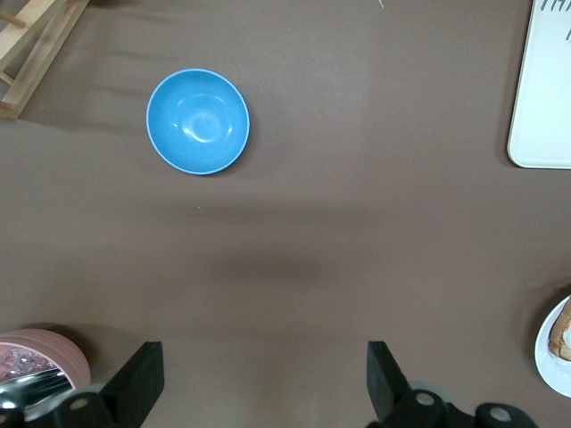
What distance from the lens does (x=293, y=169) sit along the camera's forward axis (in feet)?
1.71

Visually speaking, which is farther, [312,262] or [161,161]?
[312,262]

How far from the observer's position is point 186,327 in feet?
1.89

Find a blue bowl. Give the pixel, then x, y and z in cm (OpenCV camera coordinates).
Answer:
(197,121), at (-13.0, -13.8, 49.3)

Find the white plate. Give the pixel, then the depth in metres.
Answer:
[552, 356], 0.591 metres

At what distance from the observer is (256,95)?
49.5 centimetres

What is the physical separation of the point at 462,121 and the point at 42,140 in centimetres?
62.1

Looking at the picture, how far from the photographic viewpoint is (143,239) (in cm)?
53.8

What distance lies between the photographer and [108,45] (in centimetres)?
47.5

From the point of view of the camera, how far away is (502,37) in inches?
19.19

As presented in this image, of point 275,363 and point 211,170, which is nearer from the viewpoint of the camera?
point 211,170

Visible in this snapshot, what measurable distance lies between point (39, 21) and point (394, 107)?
0.48 m

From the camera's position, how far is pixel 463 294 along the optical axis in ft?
1.90

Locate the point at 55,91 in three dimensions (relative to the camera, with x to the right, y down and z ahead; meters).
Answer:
(-0.331, -0.180, 0.486)

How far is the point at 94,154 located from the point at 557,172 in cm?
70.8

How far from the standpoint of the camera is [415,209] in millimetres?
541

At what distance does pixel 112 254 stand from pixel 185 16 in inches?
14.48

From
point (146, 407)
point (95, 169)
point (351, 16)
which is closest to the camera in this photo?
point (146, 407)

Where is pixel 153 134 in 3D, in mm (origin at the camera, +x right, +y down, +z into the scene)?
(-181, -112, 461)
